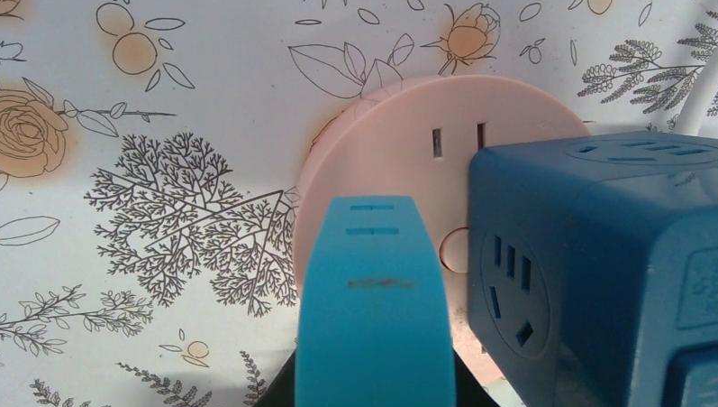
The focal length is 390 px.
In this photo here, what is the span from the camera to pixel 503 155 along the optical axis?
9.7 cm

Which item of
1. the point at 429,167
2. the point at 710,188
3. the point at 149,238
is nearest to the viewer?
the point at 710,188

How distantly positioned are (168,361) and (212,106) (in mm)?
94

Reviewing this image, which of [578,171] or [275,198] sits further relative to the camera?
[275,198]

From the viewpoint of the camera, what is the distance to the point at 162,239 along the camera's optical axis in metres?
0.132

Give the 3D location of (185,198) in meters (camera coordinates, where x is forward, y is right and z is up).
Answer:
(0.129, -0.057, 0.002)

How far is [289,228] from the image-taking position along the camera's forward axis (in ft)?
0.447

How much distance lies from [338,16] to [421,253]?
0.283 ft

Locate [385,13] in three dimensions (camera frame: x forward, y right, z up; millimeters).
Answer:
(121, 8, 60)

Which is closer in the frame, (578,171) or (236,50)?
(578,171)

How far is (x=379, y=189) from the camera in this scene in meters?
0.110

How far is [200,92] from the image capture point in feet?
0.394

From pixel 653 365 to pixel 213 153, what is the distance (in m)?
0.121

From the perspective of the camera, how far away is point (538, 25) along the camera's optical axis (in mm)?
128

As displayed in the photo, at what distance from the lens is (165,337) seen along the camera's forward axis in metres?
0.142

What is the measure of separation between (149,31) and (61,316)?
10.0 cm

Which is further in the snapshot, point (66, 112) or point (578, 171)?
point (66, 112)

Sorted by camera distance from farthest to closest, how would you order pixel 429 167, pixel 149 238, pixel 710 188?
1. pixel 149 238
2. pixel 429 167
3. pixel 710 188

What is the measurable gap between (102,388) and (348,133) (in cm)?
13.1

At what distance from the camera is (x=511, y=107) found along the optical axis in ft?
0.361

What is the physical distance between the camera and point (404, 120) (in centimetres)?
10.7

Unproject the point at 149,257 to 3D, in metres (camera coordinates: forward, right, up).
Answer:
(0.133, -0.071, -0.018)

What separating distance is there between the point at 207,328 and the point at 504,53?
0.467ft
